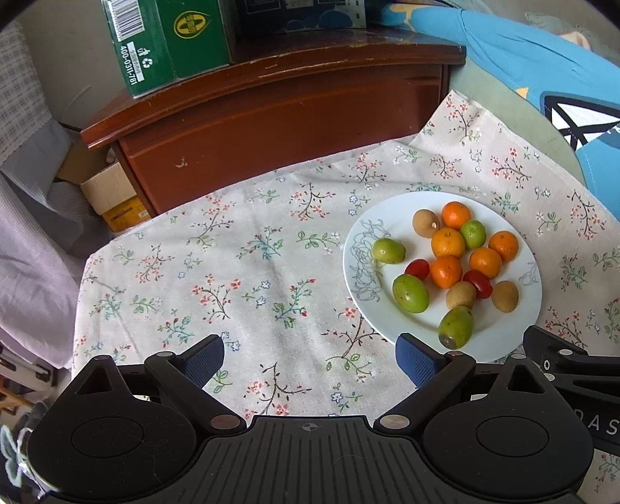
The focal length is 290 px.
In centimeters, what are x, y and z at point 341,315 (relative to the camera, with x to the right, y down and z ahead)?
(2.7, 4.1, 25.0)

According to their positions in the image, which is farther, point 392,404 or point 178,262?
point 178,262

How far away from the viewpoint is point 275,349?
0.767 feet

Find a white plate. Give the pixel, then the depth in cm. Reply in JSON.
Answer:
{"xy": [522, 310], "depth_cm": 21.1}

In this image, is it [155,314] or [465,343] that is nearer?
[465,343]

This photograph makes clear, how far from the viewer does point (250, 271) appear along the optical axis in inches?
11.25

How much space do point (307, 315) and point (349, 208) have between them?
0.141m

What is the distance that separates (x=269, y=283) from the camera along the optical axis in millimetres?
275

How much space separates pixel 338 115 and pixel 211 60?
6.80 inches

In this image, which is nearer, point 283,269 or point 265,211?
point 283,269

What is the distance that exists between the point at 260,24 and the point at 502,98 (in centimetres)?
43.2

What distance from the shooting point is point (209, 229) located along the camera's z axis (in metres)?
0.332

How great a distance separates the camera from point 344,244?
29.6cm

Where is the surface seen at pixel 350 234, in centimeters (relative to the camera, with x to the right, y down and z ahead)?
(3.8, -3.3, 28.3)

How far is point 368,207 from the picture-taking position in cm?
32.5

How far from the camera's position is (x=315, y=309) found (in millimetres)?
254

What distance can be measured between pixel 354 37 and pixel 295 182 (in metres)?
0.217

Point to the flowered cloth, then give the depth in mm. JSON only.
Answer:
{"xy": [248, 264], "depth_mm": 292}

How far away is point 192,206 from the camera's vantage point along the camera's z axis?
350 millimetres
